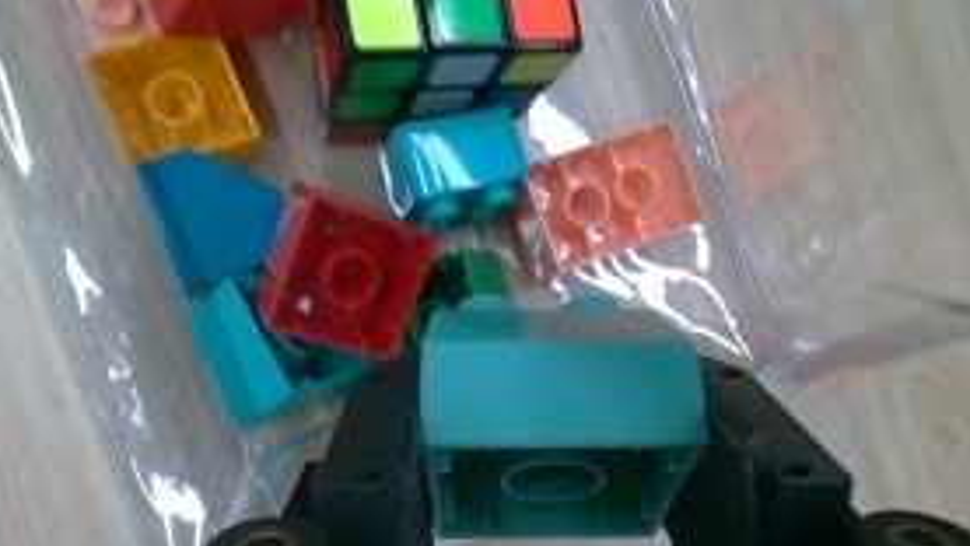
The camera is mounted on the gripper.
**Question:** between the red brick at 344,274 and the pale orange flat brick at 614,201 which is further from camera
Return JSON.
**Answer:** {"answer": "pale orange flat brick"}

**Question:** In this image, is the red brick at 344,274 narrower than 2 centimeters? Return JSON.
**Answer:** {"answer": false}

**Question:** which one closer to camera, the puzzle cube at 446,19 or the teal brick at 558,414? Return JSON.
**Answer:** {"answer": "teal brick"}

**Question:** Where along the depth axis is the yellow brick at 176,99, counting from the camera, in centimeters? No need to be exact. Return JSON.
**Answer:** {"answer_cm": 19}

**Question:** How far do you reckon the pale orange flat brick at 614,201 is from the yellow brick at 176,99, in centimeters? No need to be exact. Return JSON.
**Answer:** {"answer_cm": 12}

